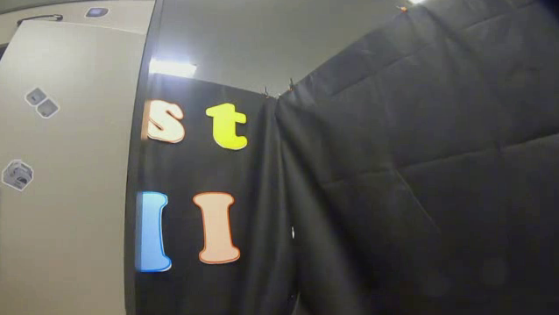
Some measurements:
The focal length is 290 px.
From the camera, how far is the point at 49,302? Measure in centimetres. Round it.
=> 24 cm
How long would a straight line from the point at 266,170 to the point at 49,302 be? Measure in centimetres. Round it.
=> 99 cm
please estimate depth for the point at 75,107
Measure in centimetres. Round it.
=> 34 cm
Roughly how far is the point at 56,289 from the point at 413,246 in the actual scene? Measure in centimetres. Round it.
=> 79 cm
